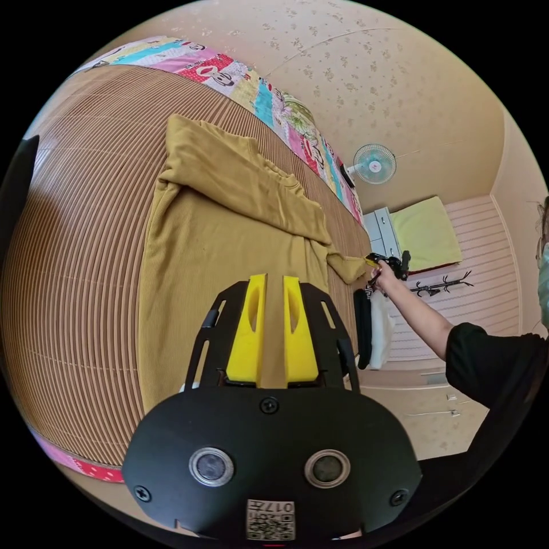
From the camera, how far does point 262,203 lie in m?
0.276

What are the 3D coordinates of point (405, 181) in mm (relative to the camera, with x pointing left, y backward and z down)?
(-1415, -1243, -1097)

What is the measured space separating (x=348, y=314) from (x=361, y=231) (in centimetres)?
67.5

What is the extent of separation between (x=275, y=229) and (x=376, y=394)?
175.4cm

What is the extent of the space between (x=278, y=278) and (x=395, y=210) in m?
2.398

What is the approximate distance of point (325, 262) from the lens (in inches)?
15.89

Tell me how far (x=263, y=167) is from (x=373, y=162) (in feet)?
3.653

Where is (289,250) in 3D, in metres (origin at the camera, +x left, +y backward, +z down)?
(-0.023, -0.321, -0.060)

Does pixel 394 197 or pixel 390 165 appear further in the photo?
pixel 394 197

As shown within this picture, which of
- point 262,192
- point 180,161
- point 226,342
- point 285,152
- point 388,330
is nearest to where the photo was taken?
point 226,342

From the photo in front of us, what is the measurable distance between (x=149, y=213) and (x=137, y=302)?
101 mm

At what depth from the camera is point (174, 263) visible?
15.4cm

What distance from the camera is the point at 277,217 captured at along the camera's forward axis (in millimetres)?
305

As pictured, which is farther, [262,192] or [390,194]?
[390,194]

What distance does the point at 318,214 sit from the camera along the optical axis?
16.61 inches

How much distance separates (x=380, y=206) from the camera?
1.737 metres

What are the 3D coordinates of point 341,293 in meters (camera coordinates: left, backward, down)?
(-0.209, -0.509, 0.042)

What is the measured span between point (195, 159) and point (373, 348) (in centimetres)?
77.8

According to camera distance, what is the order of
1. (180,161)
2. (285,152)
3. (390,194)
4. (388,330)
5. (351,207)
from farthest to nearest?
(390,194), (351,207), (388,330), (285,152), (180,161)

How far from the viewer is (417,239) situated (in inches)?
59.44

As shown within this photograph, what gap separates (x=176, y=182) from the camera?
15.0 cm

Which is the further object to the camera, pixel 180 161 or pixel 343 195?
pixel 343 195

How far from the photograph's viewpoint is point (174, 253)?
0.155m
